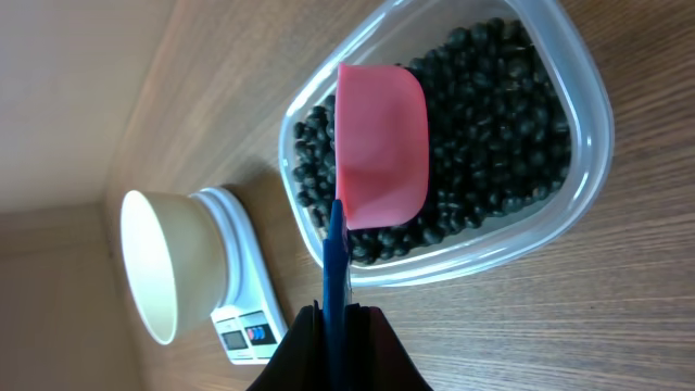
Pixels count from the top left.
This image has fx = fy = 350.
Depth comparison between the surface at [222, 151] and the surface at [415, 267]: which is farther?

the surface at [222, 151]

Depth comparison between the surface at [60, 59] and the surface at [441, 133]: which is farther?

the surface at [60, 59]

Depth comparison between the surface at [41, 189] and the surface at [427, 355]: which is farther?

the surface at [41, 189]

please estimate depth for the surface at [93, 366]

approx. 915 millimetres

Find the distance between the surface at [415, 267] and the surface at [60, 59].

approx. 586 millimetres

